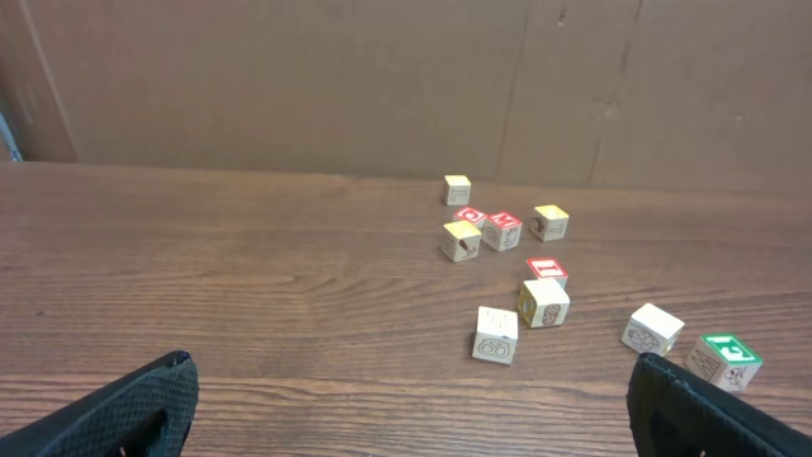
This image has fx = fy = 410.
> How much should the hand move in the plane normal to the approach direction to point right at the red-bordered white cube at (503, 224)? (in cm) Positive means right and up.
(10.4, -11.9)
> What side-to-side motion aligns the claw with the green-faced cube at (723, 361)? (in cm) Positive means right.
23.0
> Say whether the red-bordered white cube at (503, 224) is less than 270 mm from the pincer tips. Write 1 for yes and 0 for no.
0
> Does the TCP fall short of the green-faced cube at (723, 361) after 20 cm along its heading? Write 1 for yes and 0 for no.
0
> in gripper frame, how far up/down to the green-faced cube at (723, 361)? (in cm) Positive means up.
-14.3
